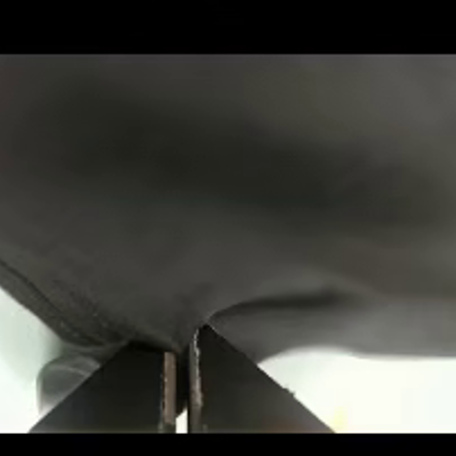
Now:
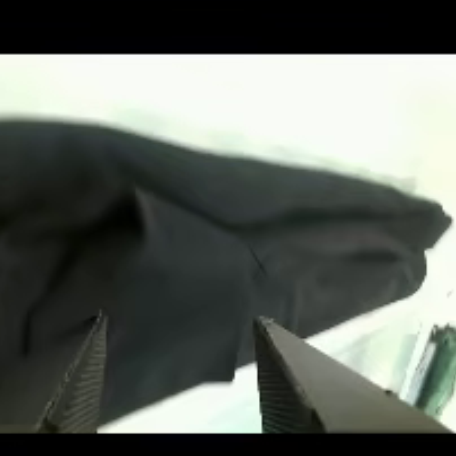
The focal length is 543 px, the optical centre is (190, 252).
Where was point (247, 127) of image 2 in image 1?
out of view
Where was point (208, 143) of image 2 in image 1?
out of view
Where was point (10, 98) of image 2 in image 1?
out of view
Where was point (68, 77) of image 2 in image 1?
out of view
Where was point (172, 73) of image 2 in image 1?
out of view
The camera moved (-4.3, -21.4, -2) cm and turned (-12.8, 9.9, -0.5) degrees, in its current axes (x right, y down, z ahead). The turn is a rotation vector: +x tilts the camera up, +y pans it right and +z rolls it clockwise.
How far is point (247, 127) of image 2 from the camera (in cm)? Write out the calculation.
Same point in image 1: out of view, so can't triangulate
Depth by eye ~ 33.8 cm
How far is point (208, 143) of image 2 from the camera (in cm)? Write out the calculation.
Same point in image 1: out of view, so can't triangulate
Depth by eye ~ 31.5 cm
